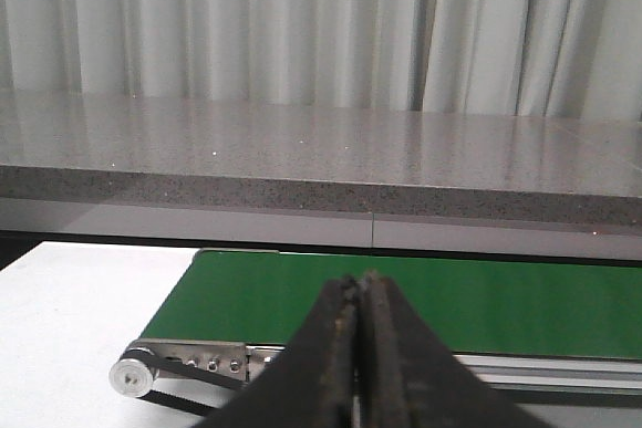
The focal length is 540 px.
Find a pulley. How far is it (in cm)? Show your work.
Position in the image: (133, 375)
Opposite edges: (109, 370), (152, 386)
Apparent size = √((152 - 109)² + (386 - 370)²) = 46 px
Actual size ≈ 2.8 cm
Depth = focal length × actual size / apparent size = 540 × 2.8 / 46 = 32.9 cm
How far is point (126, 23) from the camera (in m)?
1.227
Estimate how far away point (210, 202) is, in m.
0.676
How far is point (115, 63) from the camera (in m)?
1.250
